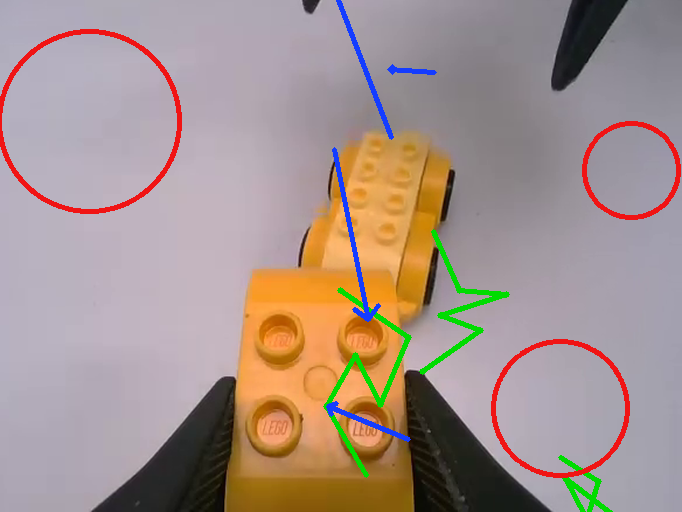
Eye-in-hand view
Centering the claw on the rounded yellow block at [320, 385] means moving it 0.000 metres left and 0.009 metres up.
